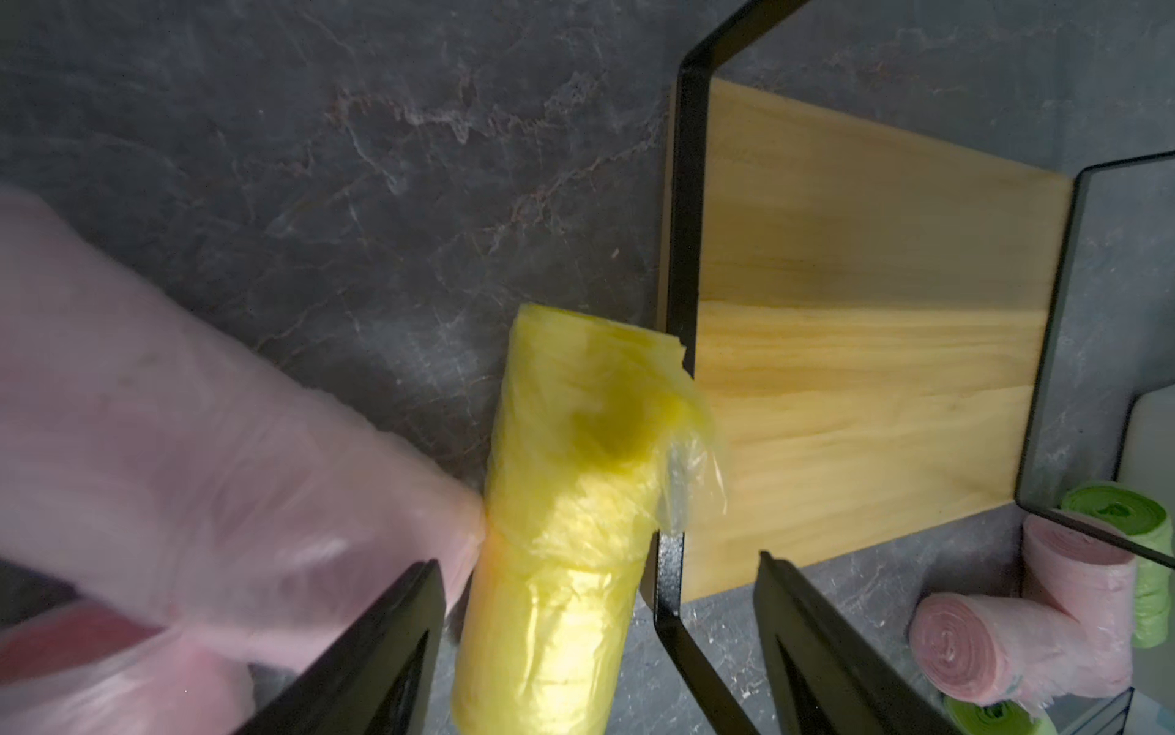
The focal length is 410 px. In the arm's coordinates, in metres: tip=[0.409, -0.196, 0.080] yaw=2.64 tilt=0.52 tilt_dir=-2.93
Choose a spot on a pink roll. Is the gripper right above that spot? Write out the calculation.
Pink roll: pixel (190, 446)
Going straight down, the gripper lands at: (566, 545)
Gap right in the image ~ -0.077 m
Gap up in the image ~ 0.035 m
Image right, in the arm's axes = (cos(yaw), sin(yaw)) = (cos(2.64), sin(2.64)) = (-0.877, 0.481)
Image up, in the arm's axes = (-sin(yaw), cos(yaw)) = (-0.481, -0.877)
Move = gap right * image right + gap up * image up = -0.077 * (-0.877, 0.481) + 0.035 * (-0.481, -0.877) = (0.051, -0.068) m
Target = tip + move = (0.409, -0.196) + (0.051, -0.068) = (0.460, -0.264) m
Length of the move = sqrt(0.051**2 + (-0.068)**2) = 0.085 m
Lined up (within 0.02 m)? 0.085 >= 0.02, so no
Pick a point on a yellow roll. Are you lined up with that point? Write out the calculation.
Yellow roll: pixel (572, 508)
Going straight down, the gripper lands at: (566, 545)
Gap right in the image ~ 0.001 m
Gap up in the image ~ 0.010 m
Image right, in the arm's axes = (cos(yaw), sin(yaw)) = (cos(2.64), sin(2.64)) = (-0.877, 0.481)
Image up, in the arm's axes = (-sin(yaw), cos(yaw)) = (-0.481, -0.877)
Move = gap right * image right + gap up * image up = 0.001 * (-0.877, 0.481) + 0.010 * (-0.481, -0.877) = (-0.006, -0.008) m
Target = tip + move = (0.409, -0.196) + (-0.006, -0.008) = (0.403, -0.204) m
Length of the move = sqrt((-0.006)**2 + (-0.008)**2) = 0.010 m
Lined up (within 0.02 m)? 0.010 < 0.02, so yes
